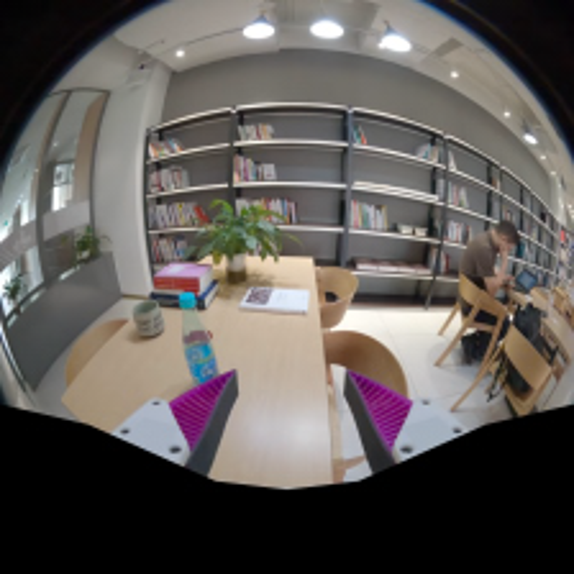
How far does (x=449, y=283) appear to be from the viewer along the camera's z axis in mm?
2408

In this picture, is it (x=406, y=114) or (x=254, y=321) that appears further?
(x=406, y=114)

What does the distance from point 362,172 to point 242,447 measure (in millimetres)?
2401

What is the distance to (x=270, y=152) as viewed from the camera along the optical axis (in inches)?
79.34

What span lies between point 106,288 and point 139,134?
1.850 m

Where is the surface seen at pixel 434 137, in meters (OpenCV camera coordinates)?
(1.655, -1.686, 1.646)

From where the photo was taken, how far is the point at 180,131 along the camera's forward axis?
1.916 meters

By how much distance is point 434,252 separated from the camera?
2130 millimetres

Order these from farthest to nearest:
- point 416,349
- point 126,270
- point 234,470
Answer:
point 126,270
point 416,349
point 234,470

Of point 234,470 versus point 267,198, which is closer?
point 234,470

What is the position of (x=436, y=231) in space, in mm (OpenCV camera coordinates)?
(1680, -614, 2060)

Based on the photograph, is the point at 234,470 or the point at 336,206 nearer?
the point at 234,470

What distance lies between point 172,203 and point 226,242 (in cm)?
198.2

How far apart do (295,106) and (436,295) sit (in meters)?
2.781

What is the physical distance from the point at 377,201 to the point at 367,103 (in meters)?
1.176

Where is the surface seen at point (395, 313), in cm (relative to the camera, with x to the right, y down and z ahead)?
(114.8, 29.3, 217.8)

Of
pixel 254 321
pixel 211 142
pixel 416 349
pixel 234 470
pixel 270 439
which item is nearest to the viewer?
pixel 234 470

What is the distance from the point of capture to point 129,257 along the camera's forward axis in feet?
7.092

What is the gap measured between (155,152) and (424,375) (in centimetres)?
336.6

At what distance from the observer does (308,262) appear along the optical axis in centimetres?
129.2

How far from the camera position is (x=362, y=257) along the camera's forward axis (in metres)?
2.389

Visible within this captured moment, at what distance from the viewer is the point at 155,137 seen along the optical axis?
1840 millimetres

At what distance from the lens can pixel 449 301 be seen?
7.774ft
